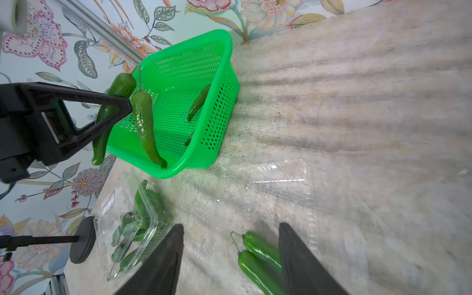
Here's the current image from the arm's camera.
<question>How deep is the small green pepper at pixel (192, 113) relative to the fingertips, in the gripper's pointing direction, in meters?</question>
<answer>approx. 0.30 m</answer>
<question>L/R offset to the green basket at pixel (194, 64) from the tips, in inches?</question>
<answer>left: 3 in</answer>
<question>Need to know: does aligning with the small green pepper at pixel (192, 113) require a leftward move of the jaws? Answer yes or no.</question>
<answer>yes</answer>
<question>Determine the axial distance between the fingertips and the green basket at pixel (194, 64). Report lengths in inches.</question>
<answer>approx. 14 in</answer>
